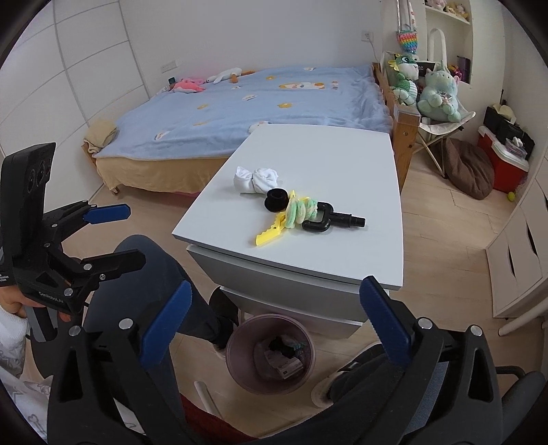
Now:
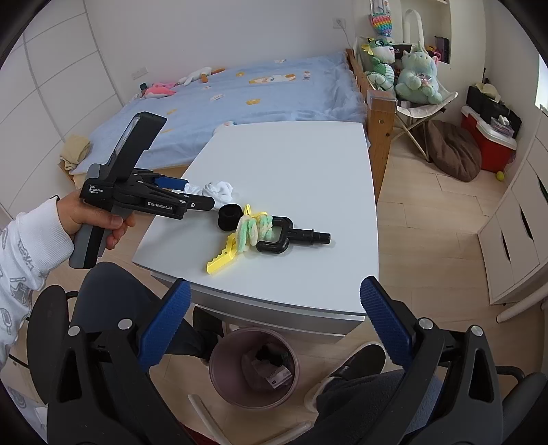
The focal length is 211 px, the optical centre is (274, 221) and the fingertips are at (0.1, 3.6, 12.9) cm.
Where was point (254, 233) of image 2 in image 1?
[303, 212]
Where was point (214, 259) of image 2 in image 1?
[263, 233]
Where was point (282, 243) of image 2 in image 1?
[324, 223]
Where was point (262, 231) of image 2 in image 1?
[309, 211]
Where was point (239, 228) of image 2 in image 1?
[290, 207]
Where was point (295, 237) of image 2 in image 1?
[335, 219]
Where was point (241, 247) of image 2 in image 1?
[290, 223]
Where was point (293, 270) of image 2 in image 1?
[333, 247]
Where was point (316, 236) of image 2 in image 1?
[354, 219]
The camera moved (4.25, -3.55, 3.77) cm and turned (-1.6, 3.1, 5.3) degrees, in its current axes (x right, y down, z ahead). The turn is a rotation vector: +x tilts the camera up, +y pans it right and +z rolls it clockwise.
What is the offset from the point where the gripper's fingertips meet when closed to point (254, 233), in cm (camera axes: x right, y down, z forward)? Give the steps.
Same point in image 1: (303, 212)
Lens distortion: small
Without the rotation = (303, 212) rotated by (1.6, -3.1, -5.3) degrees = (290, 204)
Disparity in x = 290 - 254 = 36 px
Pixels from centre = 290 - 274 = 16 px
Depth = (focal length × move right - pixels from centre × move ahead) / disparity = (211 × 4.25 - 16 × 3.77) / 36 = (896.75 - 60.32) / 36 = 836.43 / 36 = 23.2 cm
Right of the camera = (x - centre x) × depth / focal length = (254 - 274) × 23.2 / 211 = -2.2 cm
Down from the camera = (y - centre y) × depth / focal length = (233 - 221) × 23.2 / 211 = 1.3 cm
Offset = (right, down, depth) - fingertips = (-2.2, 1.3, 23.2) - (0.1, 3.6, 12.9) = (-2.3, -2.3, 10.3) cm
Is that point where the fingertips would close? no
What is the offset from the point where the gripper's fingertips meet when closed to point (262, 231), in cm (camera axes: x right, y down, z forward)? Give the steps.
Same point in image 1: (309, 211)
Lens distortion: small
Without the rotation = (309, 211) rotated by (1.6, -3.1, -5.3) degrees = (296, 203)
Disparity in x = 296 - 262 = 34 px
Pixels from centre = 296 - 274 = 22 px
Depth = (focal length × move right - pixels from centre × move ahead) / disparity = (211 × 4.25 - 22 × 3.77) / 34 = (896.75 - 82.94) / 34 = 813.81 / 34 = 23.9 cm
Right of the camera = (x - centre x) × depth / focal length = (262 - 274) × 23.9 / 211 = -1.4 cm
Down from the camera = (y - centre y) × depth / focal length = (231 - 221) × 23.9 / 211 = 1.1 cm
Offset = (right, down, depth) - fingertips = (-1.4, 1.1, 23.9) - (0.1, 3.6, 12.9) = (-1.5, -2.5, 11.0) cm
Is that point where the fingertips would close? no
